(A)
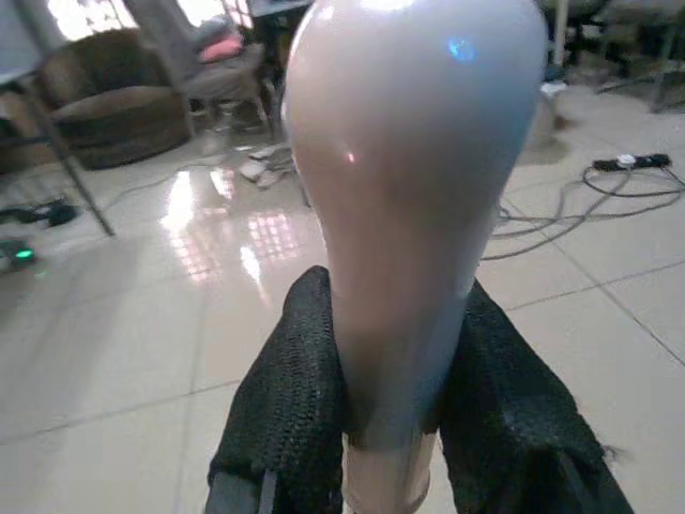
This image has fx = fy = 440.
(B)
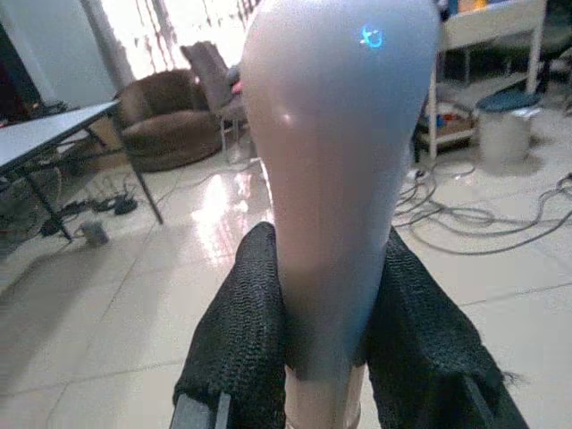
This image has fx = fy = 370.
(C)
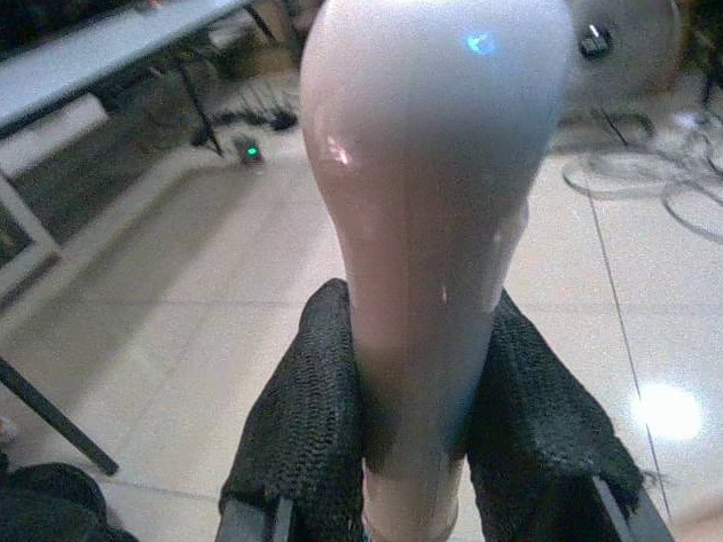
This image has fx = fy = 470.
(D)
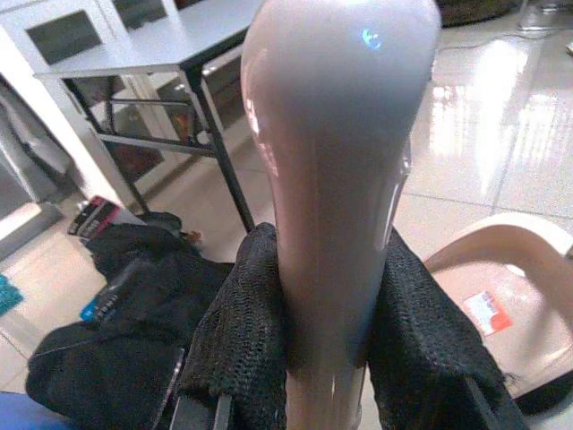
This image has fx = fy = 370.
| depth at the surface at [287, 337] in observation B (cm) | 7 |
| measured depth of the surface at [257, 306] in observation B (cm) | 6 |
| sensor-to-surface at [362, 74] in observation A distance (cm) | 6 |
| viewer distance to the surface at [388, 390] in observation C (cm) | 6 |
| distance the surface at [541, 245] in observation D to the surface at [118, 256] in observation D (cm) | 91 |
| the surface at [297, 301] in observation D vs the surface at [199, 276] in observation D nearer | surface at [297, 301] in observation D |
